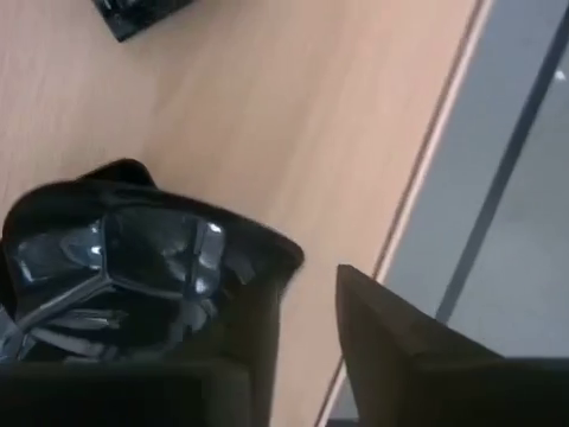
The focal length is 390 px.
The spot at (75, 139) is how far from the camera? 141 mm.
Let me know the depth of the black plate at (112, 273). 107 mm.
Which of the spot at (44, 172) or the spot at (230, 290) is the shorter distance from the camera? The spot at (230, 290).
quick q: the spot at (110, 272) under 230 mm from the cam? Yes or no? Yes.
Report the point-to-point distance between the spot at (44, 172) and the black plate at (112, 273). 62 mm.
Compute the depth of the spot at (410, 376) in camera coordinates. 63 mm.
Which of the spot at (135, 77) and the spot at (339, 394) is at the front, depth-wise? The spot at (135, 77).
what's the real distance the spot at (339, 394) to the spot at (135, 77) 200 mm.
